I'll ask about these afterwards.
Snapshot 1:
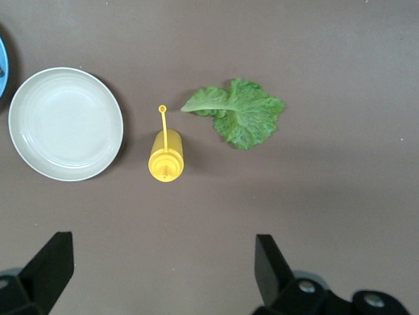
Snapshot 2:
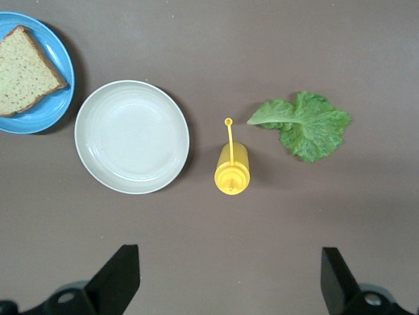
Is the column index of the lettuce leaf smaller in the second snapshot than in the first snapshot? no
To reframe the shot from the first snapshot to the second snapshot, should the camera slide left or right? left
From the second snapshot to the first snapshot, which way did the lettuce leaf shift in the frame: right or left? left
